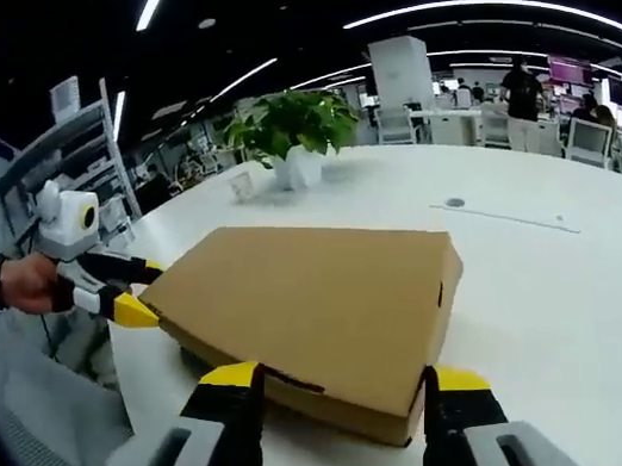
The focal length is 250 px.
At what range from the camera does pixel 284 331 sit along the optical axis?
0.445ft

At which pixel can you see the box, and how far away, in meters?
(319, 294), 0.155 meters

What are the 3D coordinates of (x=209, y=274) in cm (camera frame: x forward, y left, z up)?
(22.2, 9.7, -3.8)

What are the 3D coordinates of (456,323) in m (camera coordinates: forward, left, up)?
(0.204, -0.141, -0.088)

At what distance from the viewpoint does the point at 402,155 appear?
0.856m

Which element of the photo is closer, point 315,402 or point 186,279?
point 315,402

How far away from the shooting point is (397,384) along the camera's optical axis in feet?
0.289

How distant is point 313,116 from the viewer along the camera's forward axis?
0.622 meters

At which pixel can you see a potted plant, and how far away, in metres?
[288,134], 0.612 metres

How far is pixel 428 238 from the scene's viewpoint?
6.93 inches

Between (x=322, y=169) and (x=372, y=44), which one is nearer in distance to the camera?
(x=322, y=169)

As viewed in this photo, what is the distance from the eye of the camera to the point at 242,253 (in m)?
0.239

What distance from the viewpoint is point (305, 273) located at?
0.180m

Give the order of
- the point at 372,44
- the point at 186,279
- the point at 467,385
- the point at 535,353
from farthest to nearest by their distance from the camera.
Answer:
the point at 372,44 > the point at 186,279 > the point at 535,353 > the point at 467,385

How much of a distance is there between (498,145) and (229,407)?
127.07 inches

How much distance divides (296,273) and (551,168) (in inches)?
31.80

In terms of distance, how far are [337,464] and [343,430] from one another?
0.030 metres

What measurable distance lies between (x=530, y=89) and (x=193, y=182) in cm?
577.7

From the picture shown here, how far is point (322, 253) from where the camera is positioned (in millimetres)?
196
